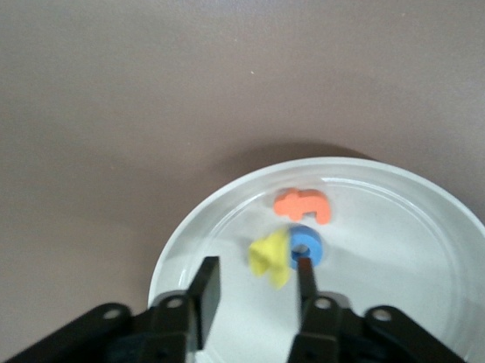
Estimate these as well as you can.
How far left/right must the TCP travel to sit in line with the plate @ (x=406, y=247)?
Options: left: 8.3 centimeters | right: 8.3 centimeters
right: 8.3 centimeters

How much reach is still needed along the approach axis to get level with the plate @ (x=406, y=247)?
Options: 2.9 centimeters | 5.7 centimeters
2.9 centimeters

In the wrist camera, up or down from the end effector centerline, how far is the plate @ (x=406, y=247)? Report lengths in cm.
up: 0.3 centimeters

